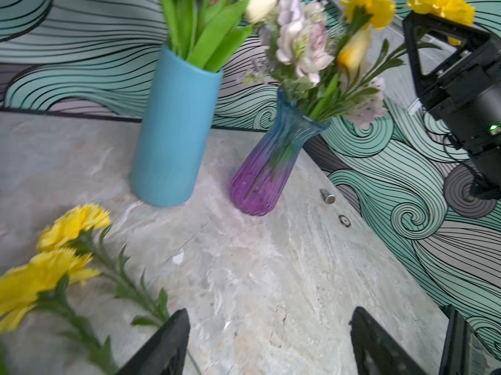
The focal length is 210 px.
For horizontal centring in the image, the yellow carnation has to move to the right.
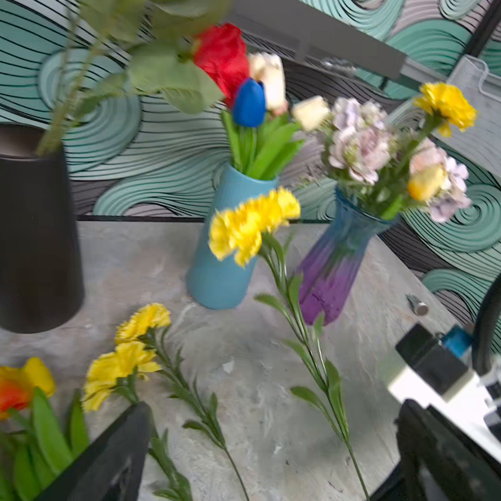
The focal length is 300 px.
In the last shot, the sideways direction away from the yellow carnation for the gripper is left.
